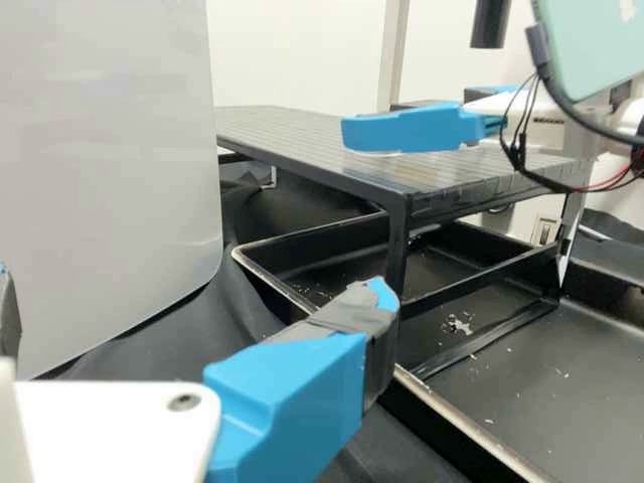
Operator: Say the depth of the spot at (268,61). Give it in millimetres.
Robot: Seen from the camera, the spot at (268,61) lies at a depth of 1072 millimetres.
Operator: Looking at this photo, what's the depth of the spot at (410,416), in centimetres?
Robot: The spot at (410,416) appears at a camera distance of 28.2 centimetres.
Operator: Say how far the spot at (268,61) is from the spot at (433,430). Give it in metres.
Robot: Straight-line distance, the spot at (268,61) to the spot at (433,430): 0.987 metres.
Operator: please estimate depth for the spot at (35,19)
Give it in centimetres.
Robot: From the lens, the spot at (35,19) is about 26.6 centimetres away.
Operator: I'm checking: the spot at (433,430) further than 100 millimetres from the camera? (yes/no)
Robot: yes
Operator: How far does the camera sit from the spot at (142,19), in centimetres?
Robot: The spot at (142,19) is at a depth of 32.5 centimetres.
